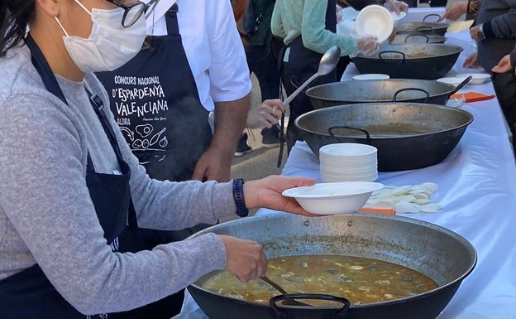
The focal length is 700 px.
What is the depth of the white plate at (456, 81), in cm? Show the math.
Opposite edges: (437, 80), (472, 77)
Real span ~ 15.2 cm
Span in the image = sqrt((472 - 437)**2 + (80 - 77)**2) = 35 px
Distance = focal length * real span / span in the image = 700 * 15.2 / 35 = 304.0 cm
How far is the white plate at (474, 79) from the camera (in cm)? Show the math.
Opposite edges: (455, 76), (490, 76)
Real span ~ 16.2 cm
Span in the image = 490 - 455 = 35 px
Distance = focal length * real span / span in the image = 700 * 16.2 / 35 = 324.0 cm
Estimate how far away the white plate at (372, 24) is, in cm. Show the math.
Opposite edges: (355, 24), (394, 24)
Real span ~ 21.7 cm
Span in the image = 394 - 355 = 39 px
Distance = focal length * real span / span in the image = 700 * 21.7 / 39 = 389.5 cm
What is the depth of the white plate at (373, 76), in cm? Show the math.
Opposite edges: (352, 77), (389, 76)
Real span ~ 15.8 cm
Span in the image = sqrt((389 - 352)**2 + (77 - 76)**2) = 37 px
Distance = focal length * real span / span in the image = 700 * 15.8 / 37 = 298.9 cm
